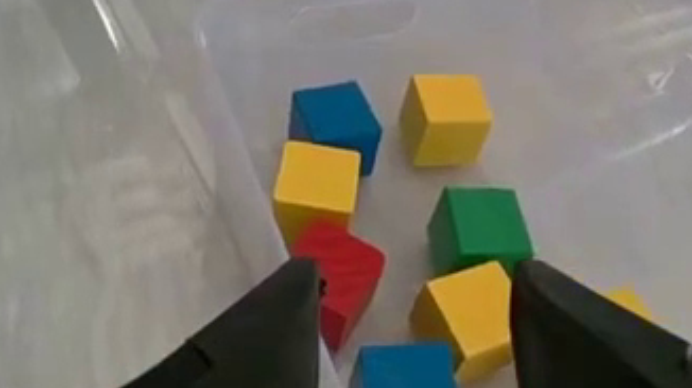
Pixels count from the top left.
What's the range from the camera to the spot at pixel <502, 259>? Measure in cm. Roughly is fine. I'd estimate 25 centimeters.
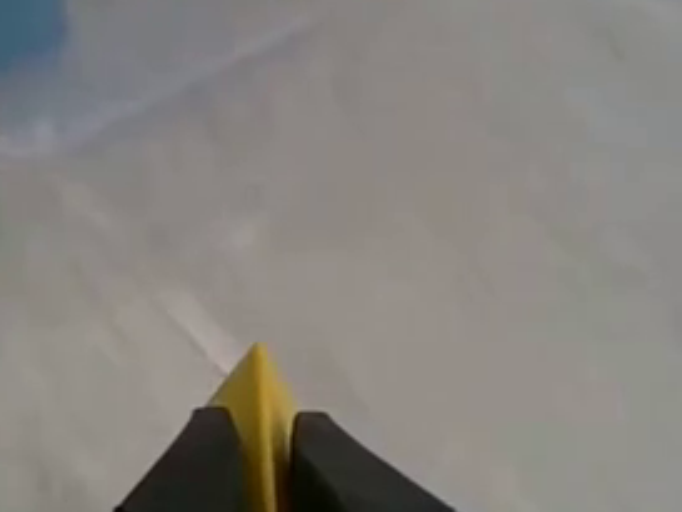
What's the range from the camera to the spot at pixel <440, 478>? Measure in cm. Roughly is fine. I'd estimate 18 centimeters.
